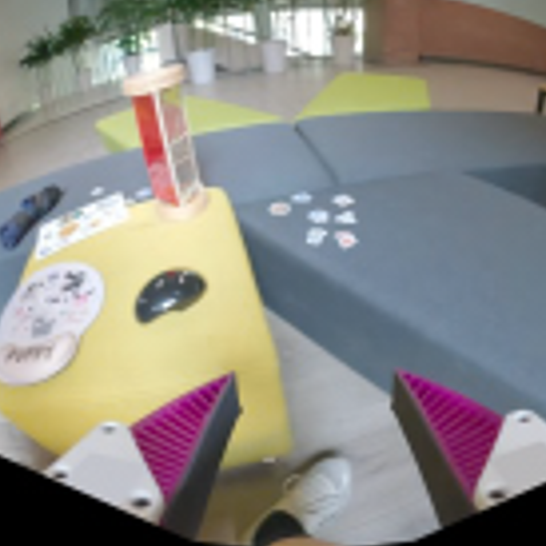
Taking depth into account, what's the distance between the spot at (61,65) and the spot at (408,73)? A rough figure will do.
Approximately 5.8 m.
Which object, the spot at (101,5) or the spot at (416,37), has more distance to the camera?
The spot at (101,5).
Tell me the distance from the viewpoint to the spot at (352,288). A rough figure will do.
Approximately 0.5 m.
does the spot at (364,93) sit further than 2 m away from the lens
No.
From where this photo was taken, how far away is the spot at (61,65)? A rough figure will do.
Approximately 4.5 m.
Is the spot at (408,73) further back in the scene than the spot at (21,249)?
Yes.
